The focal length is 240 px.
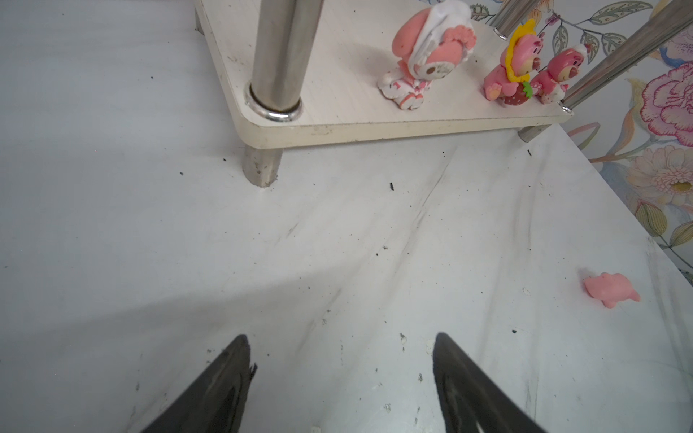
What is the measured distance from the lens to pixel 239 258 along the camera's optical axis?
152 mm

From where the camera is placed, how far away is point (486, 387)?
0.07 m

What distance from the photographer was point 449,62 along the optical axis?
0.501ft

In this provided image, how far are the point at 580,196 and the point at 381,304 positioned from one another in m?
0.45

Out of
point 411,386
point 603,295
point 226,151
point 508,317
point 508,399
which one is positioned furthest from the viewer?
point 603,295

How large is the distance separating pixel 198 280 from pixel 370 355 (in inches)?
4.45

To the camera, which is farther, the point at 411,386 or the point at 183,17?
the point at 183,17

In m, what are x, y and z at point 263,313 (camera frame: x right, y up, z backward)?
(-0.047, -0.057, -0.143)

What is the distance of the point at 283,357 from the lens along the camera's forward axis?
0.450 feet

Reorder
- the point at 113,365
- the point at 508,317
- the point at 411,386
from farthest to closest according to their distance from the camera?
the point at 508,317 > the point at 411,386 > the point at 113,365

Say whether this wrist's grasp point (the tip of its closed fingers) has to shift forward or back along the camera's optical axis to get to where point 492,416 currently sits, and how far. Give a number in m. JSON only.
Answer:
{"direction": "back", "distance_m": 0.035}

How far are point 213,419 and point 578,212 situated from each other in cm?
51.2

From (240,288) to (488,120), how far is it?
261mm

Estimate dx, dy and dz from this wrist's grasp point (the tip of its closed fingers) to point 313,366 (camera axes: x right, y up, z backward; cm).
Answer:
(-1.6, -3.4, -4.7)

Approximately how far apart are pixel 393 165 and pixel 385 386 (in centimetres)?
17.9

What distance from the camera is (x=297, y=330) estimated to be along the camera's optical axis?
146 mm

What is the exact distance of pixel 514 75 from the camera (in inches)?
9.55

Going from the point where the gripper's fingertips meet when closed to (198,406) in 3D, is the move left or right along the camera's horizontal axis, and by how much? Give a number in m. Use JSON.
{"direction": "left", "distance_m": 0.037}

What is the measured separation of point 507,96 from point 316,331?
0.28 metres

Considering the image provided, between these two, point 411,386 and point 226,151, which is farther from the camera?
point 226,151

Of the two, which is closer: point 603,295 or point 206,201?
point 206,201

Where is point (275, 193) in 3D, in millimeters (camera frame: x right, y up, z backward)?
(-50, 11, -182)

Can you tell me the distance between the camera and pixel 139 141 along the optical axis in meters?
0.16

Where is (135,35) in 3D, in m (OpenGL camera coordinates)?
(-0.169, 0.133, -0.197)

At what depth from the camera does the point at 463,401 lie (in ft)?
0.24

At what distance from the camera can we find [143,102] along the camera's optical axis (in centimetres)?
17.3

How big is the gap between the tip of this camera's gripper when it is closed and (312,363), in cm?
6.0
